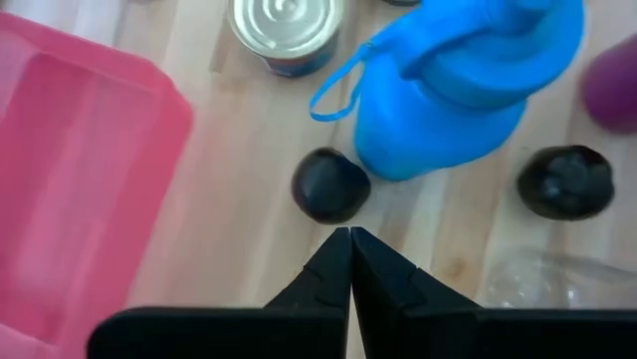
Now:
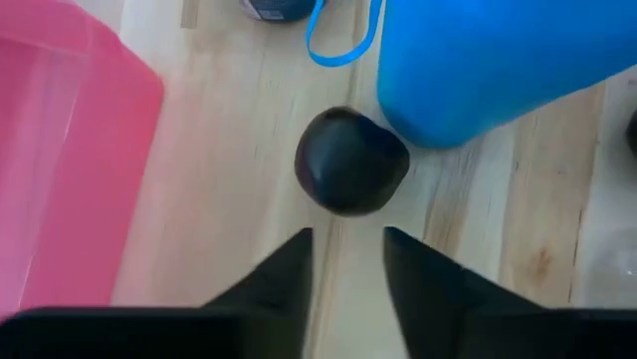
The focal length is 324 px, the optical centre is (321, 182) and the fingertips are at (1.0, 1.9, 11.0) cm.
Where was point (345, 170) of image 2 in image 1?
[327, 193]
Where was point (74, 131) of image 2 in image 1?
[141, 150]
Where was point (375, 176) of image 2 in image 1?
[346, 198]
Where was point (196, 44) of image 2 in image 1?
[221, 85]
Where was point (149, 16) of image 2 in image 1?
[187, 59]
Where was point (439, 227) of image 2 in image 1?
[390, 236]
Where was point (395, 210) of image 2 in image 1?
[359, 221]
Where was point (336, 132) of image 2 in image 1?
[324, 165]
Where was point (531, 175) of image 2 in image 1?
[455, 205]
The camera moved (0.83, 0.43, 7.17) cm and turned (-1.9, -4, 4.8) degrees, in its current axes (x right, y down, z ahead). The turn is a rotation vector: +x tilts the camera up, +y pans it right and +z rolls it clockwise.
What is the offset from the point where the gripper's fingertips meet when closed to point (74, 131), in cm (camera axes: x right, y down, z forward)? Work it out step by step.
Same point in image 1: (141, 150)
Lens distortion: small
Without the rotation = (141, 150) rotated by (1.9, 4, -4.8) degrees = (167, 154)
Disparity in x = 167 - 74 = 93 px
Pixels from centre = 167 - 321 = -154 px
Depth = (focal length × move right - pixels from centre × move ahead) / disparity = (324 × 0.83 - (-154) × 7.17) / 93 = (268.92 - (-1104.18)) / 93 = 1373.1 / 93 = 14.8 cm
Right of the camera ≈ -11.5 cm
Down from the camera ≈ -2.4 cm
Offset = (right, down, depth) - fingertips = (-11.5, -2.4, 14.8) - (1.0, 1.9, 11.0) = (-12.5, -4.3, 3.8) cm
Between the fingers? no
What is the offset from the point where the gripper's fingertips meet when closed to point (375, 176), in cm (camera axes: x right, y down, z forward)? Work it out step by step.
Same point in image 1: (346, 198)
Lens distortion: small
Without the rotation = (346, 198) rotated by (1.9, 4, -4.8) degrees = (370, 184)
Disparity in y = 184 - 176 = 8 px, too small to triangulate
Estimated depth ≈ 14.9 cm
Right of the camera = (x - centre x) × depth / focal length = (375 - 321) × 14.9 / 324 = 2.5 cm
Down from the camera = (y - centre y) × depth / focal length = (176 - 182) × 14.9 / 324 = -0.3 cm
Offset = (right, down, depth) - fingertips = (2.5, -0.3, 14.9) - (1.0, 1.9, 11.0) = (1.5, -2.2, 3.9) cm
Between the fingers? no
